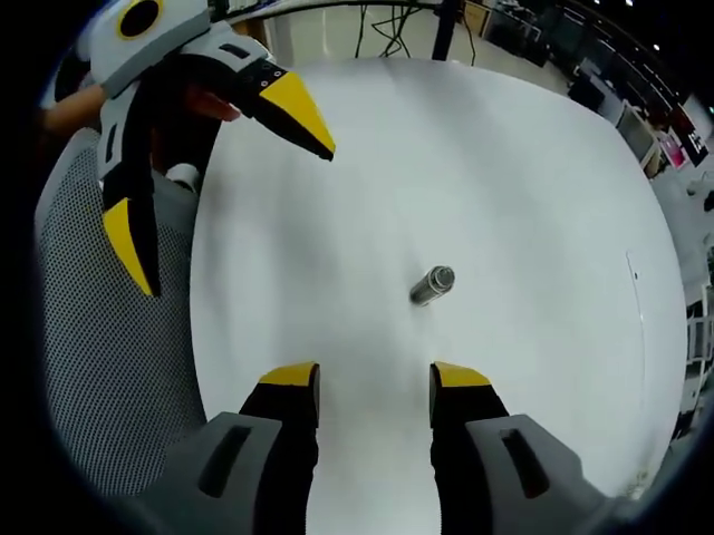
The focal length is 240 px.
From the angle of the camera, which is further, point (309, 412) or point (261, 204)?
point (261, 204)

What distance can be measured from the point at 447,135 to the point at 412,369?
247 millimetres

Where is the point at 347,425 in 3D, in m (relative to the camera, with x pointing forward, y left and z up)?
(0.140, 0.013, -0.113)

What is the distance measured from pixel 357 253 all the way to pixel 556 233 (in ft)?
0.719

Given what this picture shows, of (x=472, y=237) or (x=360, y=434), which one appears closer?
(x=360, y=434)

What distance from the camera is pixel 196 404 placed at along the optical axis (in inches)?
6.13

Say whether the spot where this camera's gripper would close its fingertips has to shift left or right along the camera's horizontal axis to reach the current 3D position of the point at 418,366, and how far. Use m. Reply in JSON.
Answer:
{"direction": "right", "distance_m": 0.034}

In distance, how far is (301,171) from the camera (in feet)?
0.684

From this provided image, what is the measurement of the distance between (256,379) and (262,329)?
0.130 feet

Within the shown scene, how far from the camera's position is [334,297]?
0.171 meters

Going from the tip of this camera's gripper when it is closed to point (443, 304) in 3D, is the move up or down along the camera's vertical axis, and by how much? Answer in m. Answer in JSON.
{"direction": "up", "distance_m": 0.032}

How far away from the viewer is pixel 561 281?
0.180 meters

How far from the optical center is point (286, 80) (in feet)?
0.263

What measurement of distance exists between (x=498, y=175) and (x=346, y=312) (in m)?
0.213

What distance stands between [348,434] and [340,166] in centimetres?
22.7

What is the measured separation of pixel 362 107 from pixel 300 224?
7.02 inches

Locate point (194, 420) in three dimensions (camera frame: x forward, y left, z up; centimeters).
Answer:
(14.5, 16.4, -14.9)

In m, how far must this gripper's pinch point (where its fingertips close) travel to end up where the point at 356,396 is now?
0.038

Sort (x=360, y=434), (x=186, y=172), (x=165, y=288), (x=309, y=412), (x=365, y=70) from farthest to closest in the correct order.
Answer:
1. (x=365, y=70)
2. (x=186, y=172)
3. (x=165, y=288)
4. (x=360, y=434)
5. (x=309, y=412)

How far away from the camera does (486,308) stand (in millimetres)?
171

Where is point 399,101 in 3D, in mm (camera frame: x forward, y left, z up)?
(254, -45, 214)

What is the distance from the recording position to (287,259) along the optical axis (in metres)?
0.179

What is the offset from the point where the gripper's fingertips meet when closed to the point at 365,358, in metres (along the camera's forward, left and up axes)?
(0.032, 0.004, -0.003)

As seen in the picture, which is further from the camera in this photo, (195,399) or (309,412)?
(195,399)

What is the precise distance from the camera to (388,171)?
0.211m

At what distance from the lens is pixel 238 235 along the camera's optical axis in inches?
7.28

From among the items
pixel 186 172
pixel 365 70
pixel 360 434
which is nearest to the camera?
pixel 360 434
